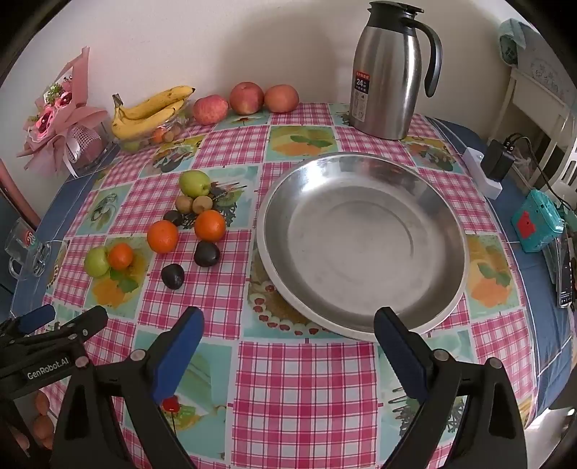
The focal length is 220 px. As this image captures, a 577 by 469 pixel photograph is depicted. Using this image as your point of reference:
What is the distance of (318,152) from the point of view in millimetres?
320

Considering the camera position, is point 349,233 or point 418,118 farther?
point 418,118

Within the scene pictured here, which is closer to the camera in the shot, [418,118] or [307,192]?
[307,192]

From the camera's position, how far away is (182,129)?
1.335ft

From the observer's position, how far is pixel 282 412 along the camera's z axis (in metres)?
0.147

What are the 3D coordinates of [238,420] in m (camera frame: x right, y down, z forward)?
(-0.042, 0.147, 0.143)

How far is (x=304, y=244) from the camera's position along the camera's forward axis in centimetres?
23.7

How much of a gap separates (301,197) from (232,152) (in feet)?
0.534

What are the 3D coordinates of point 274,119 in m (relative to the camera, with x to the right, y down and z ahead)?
(-0.026, -0.260, 0.394)

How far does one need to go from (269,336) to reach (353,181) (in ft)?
0.719

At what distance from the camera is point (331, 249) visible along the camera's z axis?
233mm

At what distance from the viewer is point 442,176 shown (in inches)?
11.39

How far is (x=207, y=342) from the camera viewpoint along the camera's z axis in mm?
187

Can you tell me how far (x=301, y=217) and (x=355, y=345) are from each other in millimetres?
151

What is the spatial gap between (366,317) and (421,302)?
63 millimetres

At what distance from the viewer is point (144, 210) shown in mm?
287

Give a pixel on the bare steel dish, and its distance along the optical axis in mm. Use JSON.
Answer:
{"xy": [361, 245], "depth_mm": 233}

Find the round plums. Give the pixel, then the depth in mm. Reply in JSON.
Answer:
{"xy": [206, 253], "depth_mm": 216}

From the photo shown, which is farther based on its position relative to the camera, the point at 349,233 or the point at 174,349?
the point at 349,233
